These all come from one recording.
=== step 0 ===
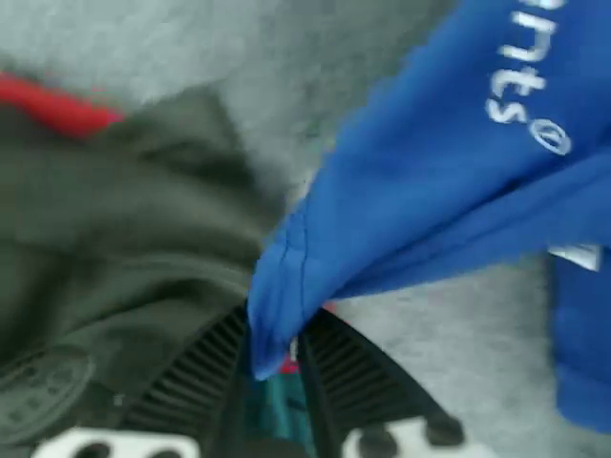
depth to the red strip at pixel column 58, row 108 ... 0.17m
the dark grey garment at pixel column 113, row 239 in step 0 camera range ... 0.14m
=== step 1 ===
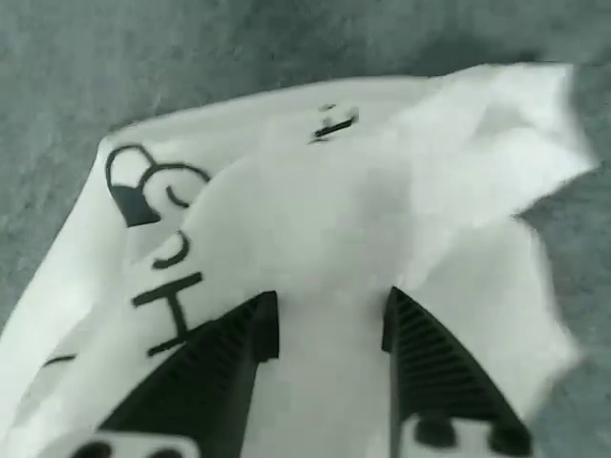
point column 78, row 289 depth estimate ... 0.19m
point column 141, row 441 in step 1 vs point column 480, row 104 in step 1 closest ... point column 141, row 441 in step 1
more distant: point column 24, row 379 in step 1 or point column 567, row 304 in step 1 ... point column 24, row 379 in step 1
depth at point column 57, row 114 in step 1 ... 0.19m
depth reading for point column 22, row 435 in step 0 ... 0.11m
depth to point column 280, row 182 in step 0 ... 0.18m
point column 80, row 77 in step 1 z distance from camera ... 0.19m
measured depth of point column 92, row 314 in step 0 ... 0.13m
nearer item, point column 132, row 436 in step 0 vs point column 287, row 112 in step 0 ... point column 132, row 436 in step 0
